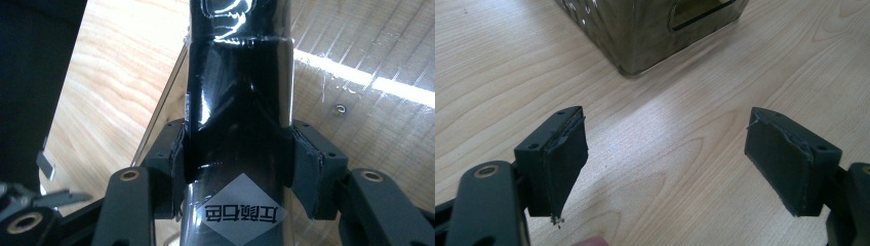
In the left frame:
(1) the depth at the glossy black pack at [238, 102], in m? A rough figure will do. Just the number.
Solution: 0.08
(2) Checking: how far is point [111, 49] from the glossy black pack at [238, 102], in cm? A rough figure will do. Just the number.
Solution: 24
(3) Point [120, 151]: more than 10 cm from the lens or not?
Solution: yes
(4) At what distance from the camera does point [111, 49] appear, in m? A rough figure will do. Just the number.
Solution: 0.26
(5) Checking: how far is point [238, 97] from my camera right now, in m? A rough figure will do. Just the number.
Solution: 0.08
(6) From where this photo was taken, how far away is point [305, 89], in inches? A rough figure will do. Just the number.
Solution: 6
